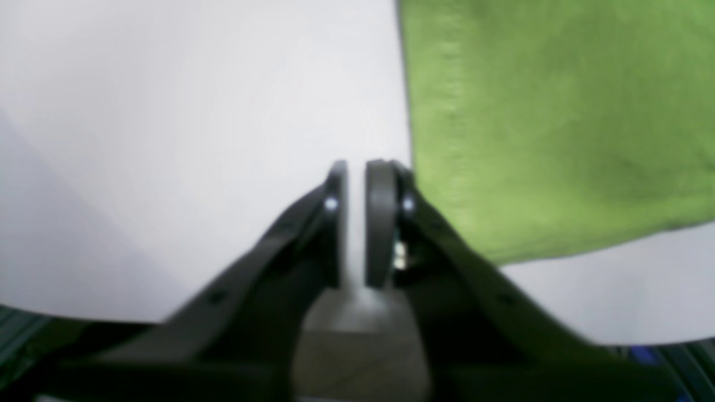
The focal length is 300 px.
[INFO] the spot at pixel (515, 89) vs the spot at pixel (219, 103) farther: The spot at pixel (219, 103).
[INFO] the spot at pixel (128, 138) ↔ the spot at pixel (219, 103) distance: 4.8 cm.
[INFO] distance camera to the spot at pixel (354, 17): 10.5 cm.
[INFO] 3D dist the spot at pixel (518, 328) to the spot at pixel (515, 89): 7.9 cm.
